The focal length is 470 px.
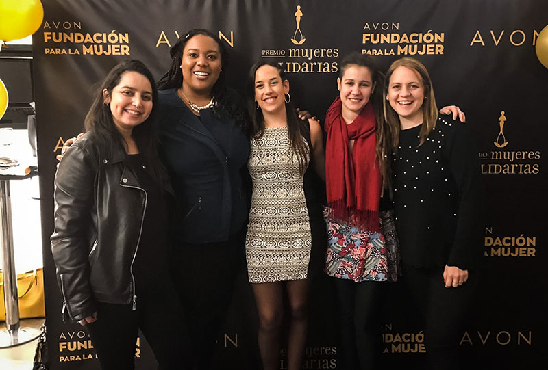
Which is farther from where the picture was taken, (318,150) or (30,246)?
(30,246)

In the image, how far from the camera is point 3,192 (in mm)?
3176

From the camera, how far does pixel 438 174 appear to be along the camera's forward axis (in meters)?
2.26

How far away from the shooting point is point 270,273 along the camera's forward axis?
8.09ft

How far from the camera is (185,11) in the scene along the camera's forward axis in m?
2.63

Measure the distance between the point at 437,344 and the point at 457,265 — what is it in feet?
1.39

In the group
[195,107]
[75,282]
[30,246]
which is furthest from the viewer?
[30,246]

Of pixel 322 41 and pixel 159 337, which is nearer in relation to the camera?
pixel 159 337

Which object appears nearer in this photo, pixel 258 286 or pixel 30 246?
pixel 258 286

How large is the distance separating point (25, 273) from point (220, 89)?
85.1 inches

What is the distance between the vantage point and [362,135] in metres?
2.47

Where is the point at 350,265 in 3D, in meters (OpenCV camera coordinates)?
(0.40, 0.42, 2.42)

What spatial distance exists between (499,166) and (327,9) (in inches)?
53.9

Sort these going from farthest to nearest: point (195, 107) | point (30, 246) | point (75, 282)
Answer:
point (30, 246) > point (195, 107) > point (75, 282)

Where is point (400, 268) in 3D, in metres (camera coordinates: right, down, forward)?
(0.69, 0.45, 2.54)

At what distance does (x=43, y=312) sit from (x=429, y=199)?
2.84 meters

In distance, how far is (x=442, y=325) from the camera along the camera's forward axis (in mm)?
2312

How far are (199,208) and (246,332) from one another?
0.88 meters

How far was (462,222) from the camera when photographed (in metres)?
2.24

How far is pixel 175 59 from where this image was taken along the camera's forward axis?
8.21ft

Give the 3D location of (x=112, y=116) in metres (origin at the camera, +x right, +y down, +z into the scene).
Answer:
(-0.77, -0.33, 2.22)

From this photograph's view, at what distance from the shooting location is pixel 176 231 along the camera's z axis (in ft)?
8.07

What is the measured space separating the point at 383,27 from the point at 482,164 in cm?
100
